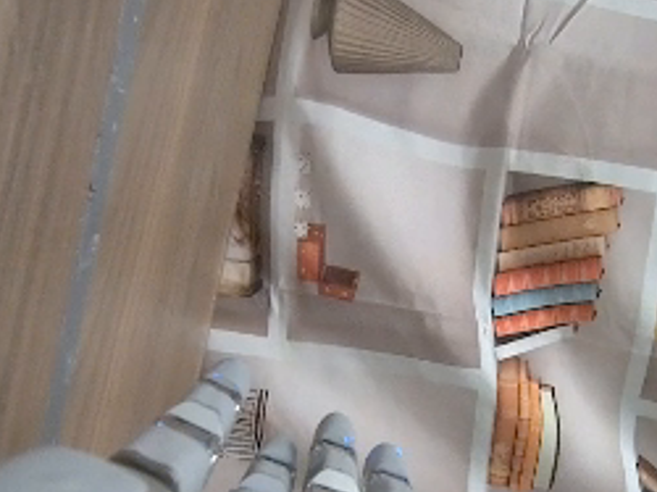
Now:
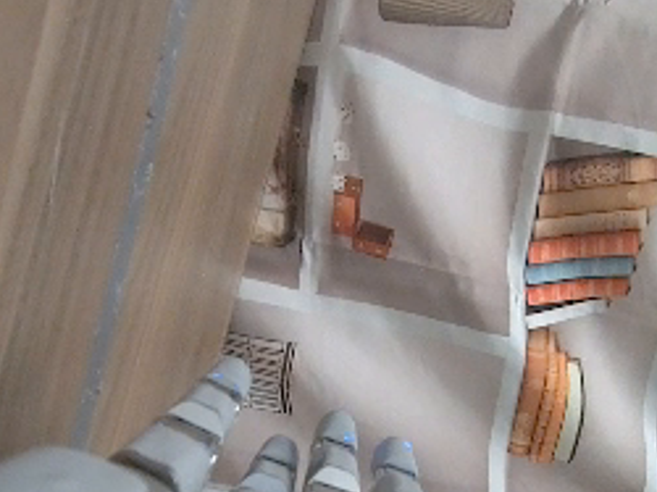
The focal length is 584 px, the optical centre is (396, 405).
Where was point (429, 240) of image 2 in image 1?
[395, 280]
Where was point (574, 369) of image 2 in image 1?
[547, 396]
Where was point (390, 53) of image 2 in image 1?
[344, 103]
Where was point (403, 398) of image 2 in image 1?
[379, 437]
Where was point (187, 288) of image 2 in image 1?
[149, 347]
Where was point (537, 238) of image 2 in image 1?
[501, 270]
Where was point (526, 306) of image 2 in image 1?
[495, 338]
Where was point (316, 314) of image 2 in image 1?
[287, 360]
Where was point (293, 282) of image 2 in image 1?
[262, 330]
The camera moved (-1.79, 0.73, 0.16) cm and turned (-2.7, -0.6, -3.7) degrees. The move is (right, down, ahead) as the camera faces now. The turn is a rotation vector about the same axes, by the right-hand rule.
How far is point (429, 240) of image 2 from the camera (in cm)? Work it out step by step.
Same point in image 1: (395, 280)
Lens distortion: small, but non-square pixels can throw off triangulation
Depth ~ 52.0 cm
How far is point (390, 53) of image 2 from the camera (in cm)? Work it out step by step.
Same point in image 1: (344, 103)
Lens distortion: small, but non-square pixels can throw off triangulation
Depth ~ 49.5 cm
